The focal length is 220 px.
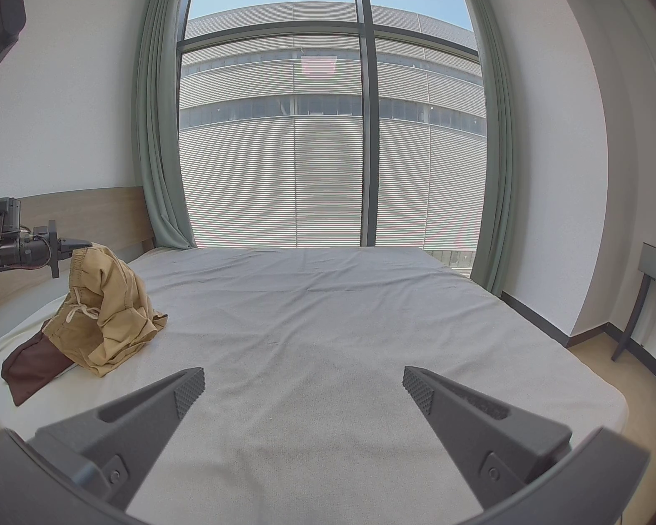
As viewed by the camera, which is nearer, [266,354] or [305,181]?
[266,354]

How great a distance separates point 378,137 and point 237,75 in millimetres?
1112

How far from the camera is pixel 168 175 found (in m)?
1.157

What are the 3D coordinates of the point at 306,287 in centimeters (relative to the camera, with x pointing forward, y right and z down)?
(83.8, -8.2, 9.8)

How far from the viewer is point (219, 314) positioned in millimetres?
616

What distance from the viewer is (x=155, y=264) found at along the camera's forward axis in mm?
1000

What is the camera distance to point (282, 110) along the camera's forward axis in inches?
50.85

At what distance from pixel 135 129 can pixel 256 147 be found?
934 millimetres

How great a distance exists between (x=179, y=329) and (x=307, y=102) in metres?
1.563

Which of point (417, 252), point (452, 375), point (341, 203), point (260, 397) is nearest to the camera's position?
point (260, 397)

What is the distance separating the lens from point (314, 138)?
4.528 feet

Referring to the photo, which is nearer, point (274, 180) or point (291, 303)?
point (291, 303)

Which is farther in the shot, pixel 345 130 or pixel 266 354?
pixel 345 130

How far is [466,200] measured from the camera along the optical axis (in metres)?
1.491

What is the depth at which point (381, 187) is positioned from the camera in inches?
56.22

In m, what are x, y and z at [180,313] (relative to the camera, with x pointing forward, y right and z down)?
(0.595, -0.477, 0.169)

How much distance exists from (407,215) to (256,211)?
1081 mm

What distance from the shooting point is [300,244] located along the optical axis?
5.171 ft

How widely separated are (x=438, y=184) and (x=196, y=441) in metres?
1.790

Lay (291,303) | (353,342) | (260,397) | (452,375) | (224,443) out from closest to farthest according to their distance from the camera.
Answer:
(224,443), (260,397), (452,375), (353,342), (291,303)

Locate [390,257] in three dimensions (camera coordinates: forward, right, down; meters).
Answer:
(1.260, 0.370, -0.031)

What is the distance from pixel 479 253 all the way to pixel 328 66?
178.1 cm

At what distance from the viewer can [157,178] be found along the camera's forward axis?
112.2cm
